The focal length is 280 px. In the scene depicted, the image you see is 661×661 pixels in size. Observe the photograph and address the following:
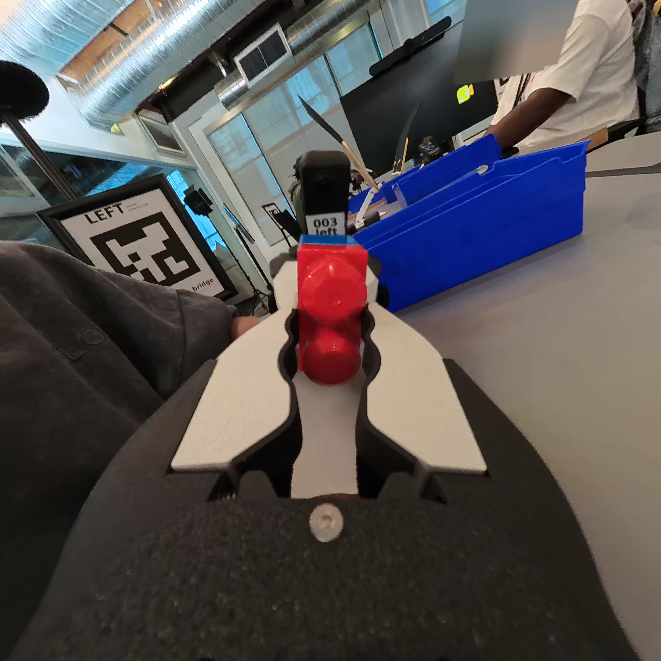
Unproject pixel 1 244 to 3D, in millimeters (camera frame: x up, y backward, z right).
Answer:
(94, -302, -359)

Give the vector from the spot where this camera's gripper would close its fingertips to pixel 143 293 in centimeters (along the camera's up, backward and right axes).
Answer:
(4.6, -27.0, -27.8)

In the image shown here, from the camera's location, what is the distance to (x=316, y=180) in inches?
9.76

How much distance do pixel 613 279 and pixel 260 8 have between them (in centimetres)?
497.2

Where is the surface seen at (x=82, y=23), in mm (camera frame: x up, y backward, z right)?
(2237, -2022, -1808)

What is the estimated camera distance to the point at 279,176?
4.859m

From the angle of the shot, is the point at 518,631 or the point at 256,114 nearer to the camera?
the point at 518,631

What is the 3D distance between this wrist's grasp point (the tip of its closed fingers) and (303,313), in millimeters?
19

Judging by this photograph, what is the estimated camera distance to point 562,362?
0.673ft

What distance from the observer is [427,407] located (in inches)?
3.01

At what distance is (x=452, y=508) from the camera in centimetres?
5.5

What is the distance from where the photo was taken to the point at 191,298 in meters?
0.463

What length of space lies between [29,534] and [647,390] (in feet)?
1.457

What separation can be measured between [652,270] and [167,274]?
77.3cm

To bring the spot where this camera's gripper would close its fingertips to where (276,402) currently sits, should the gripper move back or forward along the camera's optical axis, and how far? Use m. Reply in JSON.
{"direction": "back", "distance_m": 0.066}

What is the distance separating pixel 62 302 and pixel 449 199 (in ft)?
1.951

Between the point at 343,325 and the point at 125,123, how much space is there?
15.976 feet

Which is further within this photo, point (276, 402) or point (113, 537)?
point (276, 402)

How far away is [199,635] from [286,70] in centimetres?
555.0

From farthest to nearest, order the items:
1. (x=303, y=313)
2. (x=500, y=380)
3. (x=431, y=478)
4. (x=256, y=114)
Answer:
1. (x=256, y=114)
2. (x=500, y=380)
3. (x=303, y=313)
4. (x=431, y=478)

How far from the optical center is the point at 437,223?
34.1cm

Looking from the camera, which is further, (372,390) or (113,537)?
(372,390)

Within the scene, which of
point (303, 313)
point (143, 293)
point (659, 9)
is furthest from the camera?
point (659, 9)

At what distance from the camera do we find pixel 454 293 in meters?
0.371

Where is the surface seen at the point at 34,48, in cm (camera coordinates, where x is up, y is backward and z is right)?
(206.7, -203.4, -217.0)

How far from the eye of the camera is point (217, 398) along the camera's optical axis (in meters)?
0.078

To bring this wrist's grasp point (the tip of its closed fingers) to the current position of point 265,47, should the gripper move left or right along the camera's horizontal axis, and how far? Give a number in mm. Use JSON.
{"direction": "left", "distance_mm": 797}
